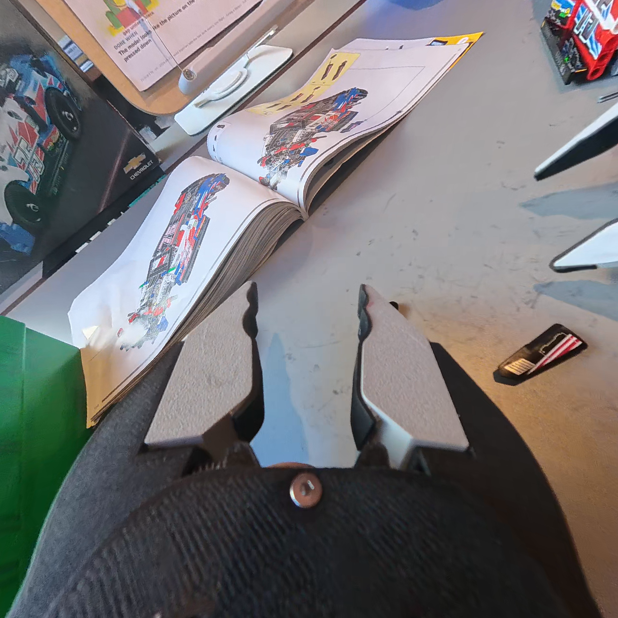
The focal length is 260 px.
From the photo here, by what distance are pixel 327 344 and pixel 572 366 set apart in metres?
0.12

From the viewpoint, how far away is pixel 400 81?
0.28 meters

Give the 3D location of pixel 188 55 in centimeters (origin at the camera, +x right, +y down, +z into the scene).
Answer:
(-15.5, -32.6, 33.4)

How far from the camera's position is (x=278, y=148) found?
0.803 feet

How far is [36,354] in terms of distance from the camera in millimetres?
227

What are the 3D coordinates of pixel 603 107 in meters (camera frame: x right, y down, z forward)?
(0.199, -0.136, 0.176)

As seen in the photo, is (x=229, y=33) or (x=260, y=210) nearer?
(x=260, y=210)

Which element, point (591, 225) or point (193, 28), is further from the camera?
point (193, 28)

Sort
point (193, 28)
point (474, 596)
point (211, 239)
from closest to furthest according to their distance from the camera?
point (474, 596) < point (211, 239) < point (193, 28)

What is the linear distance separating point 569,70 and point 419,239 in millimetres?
161

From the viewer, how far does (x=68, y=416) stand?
207 millimetres

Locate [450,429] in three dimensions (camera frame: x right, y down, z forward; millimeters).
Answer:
(35, 30, 64)

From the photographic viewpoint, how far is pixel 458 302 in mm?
155

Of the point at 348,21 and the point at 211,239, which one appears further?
the point at 348,21

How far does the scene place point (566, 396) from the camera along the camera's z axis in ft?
0.39

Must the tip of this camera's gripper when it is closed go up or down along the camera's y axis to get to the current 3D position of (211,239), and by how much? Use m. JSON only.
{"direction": "up", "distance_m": 0.045}

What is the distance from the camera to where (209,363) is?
83mm

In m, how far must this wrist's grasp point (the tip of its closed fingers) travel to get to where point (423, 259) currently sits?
0.08

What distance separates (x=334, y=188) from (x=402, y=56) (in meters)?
0.21

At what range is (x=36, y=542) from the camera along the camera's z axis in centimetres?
13.7

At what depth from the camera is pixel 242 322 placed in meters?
0.10

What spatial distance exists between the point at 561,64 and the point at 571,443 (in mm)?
268

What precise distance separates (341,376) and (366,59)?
398 millimetres

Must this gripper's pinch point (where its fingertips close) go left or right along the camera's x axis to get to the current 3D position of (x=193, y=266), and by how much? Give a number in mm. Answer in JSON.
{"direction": "left", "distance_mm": 101}

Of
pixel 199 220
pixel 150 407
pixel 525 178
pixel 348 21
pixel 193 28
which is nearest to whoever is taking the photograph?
pixel 150 407

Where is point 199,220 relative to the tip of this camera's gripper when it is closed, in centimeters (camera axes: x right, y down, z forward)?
(-10.3, -6.8, 9.2)

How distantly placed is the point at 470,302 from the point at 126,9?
0.50 meters
